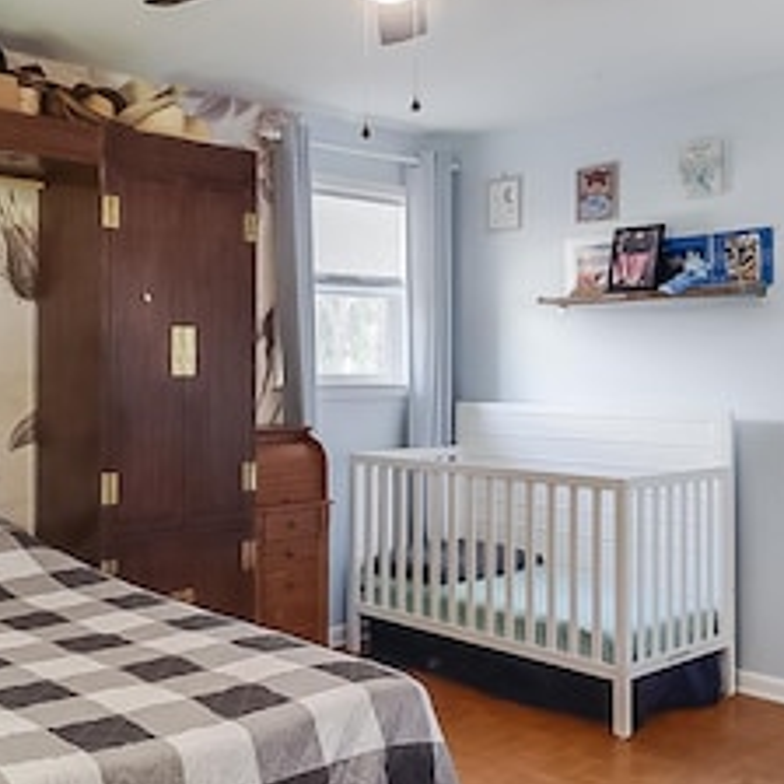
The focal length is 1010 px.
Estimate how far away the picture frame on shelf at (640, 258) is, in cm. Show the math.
Edge pixels: (635, 225), (635, 293)
Physical size ~ 28.6 cm
Size in pixels = 293 - 225 = 68 px
Depth = focal length * physical size / size in pixels = 1010 * 28.6 / 68 = 424.8 cm
